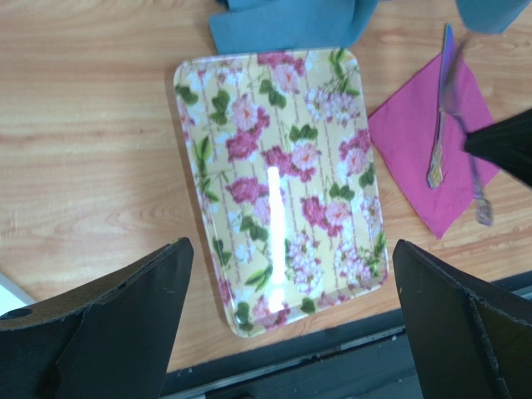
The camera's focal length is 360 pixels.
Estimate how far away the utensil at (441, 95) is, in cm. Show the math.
Actual size ≈ 23.0 cm
Endpoints: (434, 188), (447, 24)
Size in the image = √((447 − 434)² + (188 − 24)²) = 165 px
Distance = focal length × actual size ÷ size in the image = 360 × 23.0 ÷ 165 = 50.2 cm
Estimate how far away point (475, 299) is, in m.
0.086
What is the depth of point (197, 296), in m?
0.387
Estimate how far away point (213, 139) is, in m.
0.379
